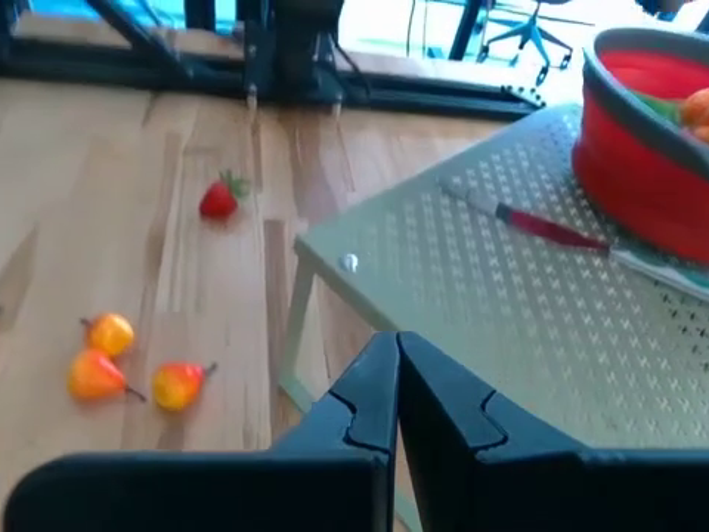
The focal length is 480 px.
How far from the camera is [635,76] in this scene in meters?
0.341

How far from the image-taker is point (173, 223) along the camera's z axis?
0.443m

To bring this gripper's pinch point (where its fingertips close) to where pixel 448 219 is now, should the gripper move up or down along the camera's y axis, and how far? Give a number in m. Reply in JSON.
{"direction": "up", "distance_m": 0.046}

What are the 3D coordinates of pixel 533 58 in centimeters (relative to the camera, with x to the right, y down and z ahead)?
(117.9, -136.4, 311.8)

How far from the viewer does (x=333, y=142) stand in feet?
1.908

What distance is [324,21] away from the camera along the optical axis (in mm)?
557

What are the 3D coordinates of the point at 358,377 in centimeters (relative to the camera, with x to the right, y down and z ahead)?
(0.1, 1.9, 7.9)

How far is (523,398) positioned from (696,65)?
0.304 meters

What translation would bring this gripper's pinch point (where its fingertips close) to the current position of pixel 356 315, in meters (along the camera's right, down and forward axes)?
(-0.009, 0.024, 0.302)

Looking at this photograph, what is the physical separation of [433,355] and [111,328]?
304 millimetres

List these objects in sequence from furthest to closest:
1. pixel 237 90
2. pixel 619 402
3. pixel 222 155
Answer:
pixel 237 90 > pixel 222 155 > pixel 619 402

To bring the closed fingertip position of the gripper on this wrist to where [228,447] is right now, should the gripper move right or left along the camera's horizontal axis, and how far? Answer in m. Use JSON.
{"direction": "left", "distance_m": 0.095}

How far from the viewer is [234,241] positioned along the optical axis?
1.453 ft

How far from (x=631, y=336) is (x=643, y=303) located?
29mm

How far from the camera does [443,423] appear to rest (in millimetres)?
67

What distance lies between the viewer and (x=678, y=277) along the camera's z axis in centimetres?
27.0

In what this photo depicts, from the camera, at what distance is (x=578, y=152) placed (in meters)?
0.319

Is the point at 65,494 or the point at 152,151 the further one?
the point at 152,151

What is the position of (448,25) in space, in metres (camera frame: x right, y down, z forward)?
(0.564, -1.444, 2.860)

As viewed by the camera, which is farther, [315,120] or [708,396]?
[315,120]

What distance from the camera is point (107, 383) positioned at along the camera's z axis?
0.313m

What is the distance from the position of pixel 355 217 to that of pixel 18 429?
0.251m

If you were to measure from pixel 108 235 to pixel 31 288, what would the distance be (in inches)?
2.95

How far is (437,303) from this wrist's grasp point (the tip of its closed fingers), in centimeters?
12.7

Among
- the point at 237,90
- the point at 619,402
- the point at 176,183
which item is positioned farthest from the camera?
the point at 237,90

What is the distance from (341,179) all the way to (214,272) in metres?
0.191

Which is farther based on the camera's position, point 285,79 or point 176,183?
point 285,79
